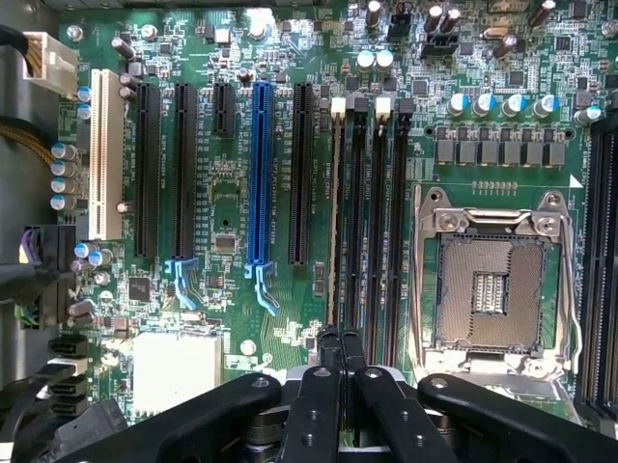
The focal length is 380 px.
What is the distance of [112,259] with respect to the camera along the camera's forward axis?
0.676 ft

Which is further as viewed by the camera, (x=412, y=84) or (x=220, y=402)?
(x=412, y=84)

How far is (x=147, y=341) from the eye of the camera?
19.7cm

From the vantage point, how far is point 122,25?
0.657 ft

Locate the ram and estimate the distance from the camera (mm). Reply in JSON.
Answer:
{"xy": [335, 213], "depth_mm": 192}

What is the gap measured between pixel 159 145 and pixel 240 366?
125 millimetres

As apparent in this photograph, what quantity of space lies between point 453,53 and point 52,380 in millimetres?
259

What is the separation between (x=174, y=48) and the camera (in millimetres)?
199

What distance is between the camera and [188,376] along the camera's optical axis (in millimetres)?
199

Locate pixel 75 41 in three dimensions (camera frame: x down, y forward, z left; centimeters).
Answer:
(-10.5, 20.3, 12.5)

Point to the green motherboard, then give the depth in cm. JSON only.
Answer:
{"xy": [233, 206], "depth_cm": 19.9}

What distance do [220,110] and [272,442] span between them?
0.153 metres

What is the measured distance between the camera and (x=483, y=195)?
187 mm

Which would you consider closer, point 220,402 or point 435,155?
point 220,402

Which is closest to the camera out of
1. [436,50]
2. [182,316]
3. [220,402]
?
[220,402]

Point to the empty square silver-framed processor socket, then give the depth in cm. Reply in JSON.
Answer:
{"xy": [488, 290], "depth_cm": 18.7}

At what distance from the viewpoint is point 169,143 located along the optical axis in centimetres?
20.1

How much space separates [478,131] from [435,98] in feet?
0.088

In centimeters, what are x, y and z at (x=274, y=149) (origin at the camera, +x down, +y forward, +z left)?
(-4.5, 19.6, 1.7)

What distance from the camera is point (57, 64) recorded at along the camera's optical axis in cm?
18.5
